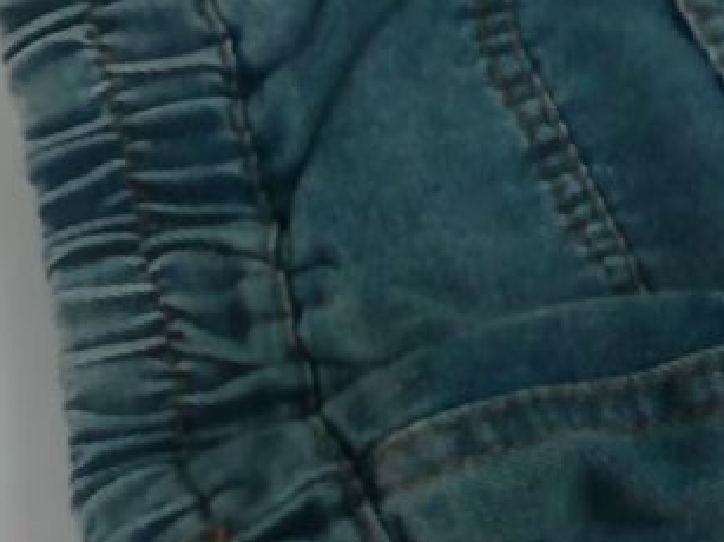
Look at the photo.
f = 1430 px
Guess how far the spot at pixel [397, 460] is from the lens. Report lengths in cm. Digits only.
24.0
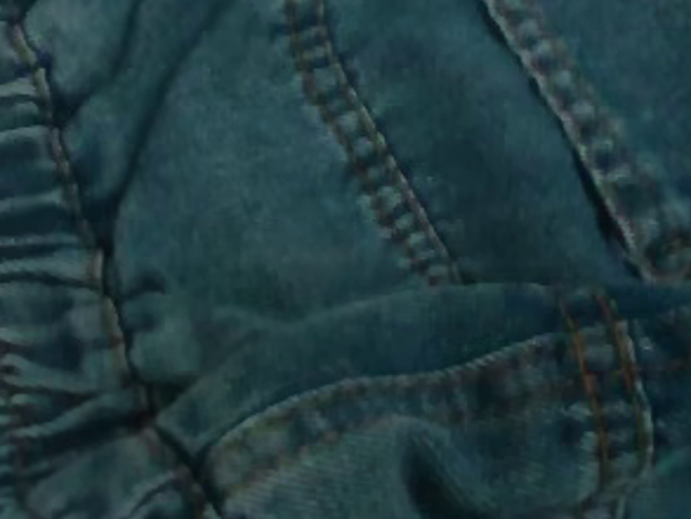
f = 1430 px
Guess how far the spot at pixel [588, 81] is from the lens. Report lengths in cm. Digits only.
28.1
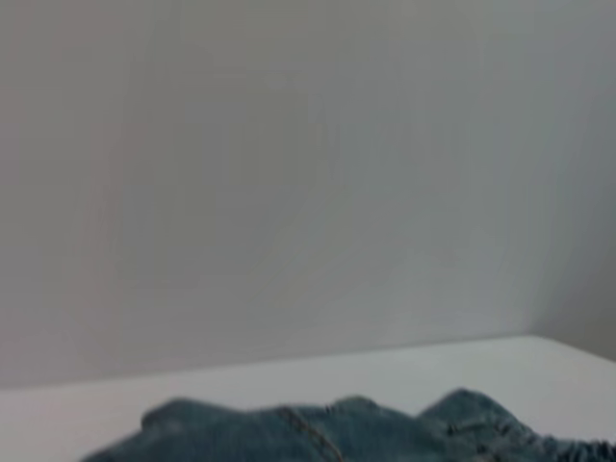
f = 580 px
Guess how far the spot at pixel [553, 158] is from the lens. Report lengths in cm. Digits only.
69.6
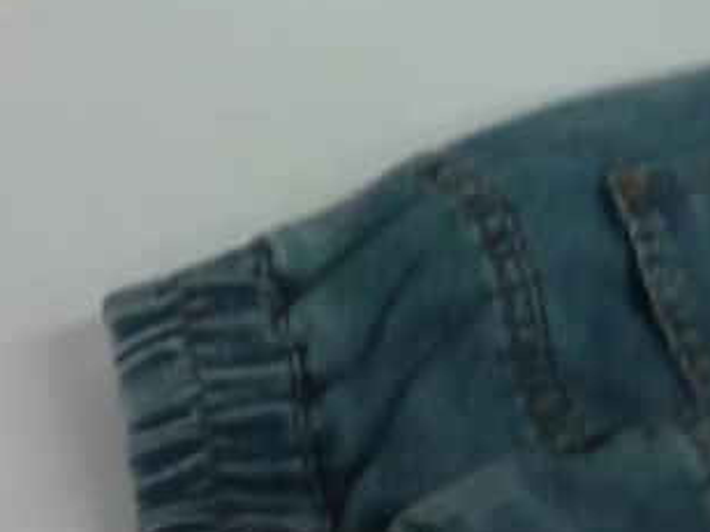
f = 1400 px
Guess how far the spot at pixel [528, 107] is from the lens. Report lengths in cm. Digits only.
39.3
